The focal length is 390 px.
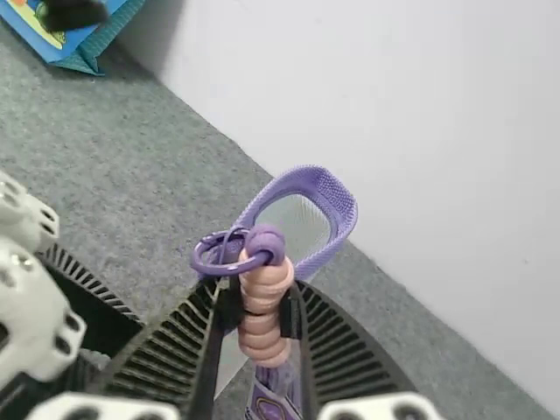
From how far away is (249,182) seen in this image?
47.4 cm

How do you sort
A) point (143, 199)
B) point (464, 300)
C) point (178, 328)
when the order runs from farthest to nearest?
point (464, 300) > point (143, 199) > point (178, 328)

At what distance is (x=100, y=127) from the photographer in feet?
1.404

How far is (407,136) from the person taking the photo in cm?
45.7

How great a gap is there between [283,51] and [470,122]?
0.240 metres

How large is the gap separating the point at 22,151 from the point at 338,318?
0.373 metres

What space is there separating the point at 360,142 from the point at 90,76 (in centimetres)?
34.0

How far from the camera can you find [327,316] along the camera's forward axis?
0.342ft

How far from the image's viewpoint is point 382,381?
8.2cm

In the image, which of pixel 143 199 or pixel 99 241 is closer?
pixel 99 241

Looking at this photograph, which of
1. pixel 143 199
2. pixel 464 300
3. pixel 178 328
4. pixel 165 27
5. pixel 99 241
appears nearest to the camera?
pixel 178 328

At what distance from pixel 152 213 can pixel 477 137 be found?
0.342 metres

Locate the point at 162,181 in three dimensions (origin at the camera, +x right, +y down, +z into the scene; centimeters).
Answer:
(-13.2, -3.0, 41.2)

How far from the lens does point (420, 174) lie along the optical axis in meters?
0.466

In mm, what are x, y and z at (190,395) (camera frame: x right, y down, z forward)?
(-19, 37, 79)

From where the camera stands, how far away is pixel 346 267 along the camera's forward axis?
441 mm

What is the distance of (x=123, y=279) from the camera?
1.044 feet

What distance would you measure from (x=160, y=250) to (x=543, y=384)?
18.01 inches

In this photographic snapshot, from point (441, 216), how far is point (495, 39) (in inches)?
7.65

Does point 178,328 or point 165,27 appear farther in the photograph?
point 165,27

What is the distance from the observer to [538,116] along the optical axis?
38.5cm

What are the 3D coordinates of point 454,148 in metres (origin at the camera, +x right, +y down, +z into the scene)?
(0.183, -0.069, 0.436)
